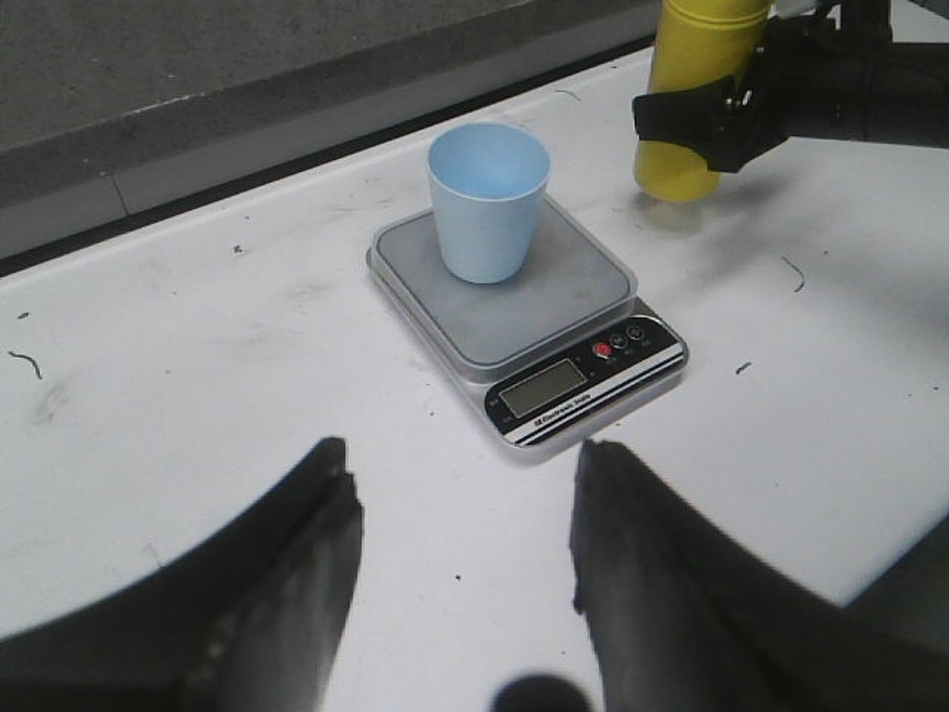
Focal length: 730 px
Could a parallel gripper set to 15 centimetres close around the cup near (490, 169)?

yes

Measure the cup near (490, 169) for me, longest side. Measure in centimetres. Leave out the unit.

10.0

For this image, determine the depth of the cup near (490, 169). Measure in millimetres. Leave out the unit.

465

